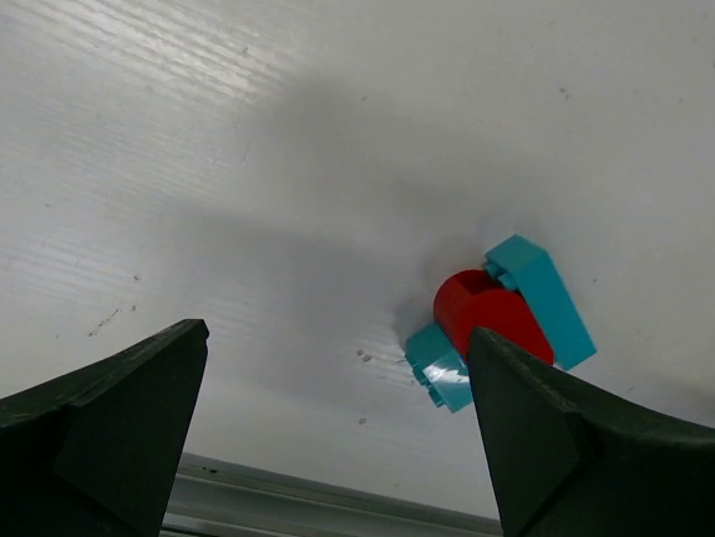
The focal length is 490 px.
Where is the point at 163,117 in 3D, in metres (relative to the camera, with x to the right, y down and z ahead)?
(-0.082, -0.064, 0.207)

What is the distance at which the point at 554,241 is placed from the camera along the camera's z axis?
0.824ft

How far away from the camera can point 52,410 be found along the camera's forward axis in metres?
0.078

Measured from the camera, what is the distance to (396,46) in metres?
0.213

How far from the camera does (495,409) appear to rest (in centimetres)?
11.9

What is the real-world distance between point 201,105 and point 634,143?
206 millimetres

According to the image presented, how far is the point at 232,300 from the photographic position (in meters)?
0.236

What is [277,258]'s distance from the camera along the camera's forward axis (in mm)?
233

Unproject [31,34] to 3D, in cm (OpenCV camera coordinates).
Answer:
(-12.8, -9.2, 19.1)

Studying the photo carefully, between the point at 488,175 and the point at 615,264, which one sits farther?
the point at 615,264

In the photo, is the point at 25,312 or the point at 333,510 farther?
the point at 333,510

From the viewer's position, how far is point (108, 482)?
0.092 meters

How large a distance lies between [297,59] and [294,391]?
6.33 inches

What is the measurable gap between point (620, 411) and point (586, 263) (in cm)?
19.5

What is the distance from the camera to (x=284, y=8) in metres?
0.202

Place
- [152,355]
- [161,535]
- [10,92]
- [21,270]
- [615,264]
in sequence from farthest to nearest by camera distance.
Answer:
[161,535] → [615,264] → [21,270] → [10,92] → [152,355]

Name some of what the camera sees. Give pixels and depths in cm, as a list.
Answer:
- red lego [491,310]: 22.3 cm

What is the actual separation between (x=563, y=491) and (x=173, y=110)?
0.199 meters
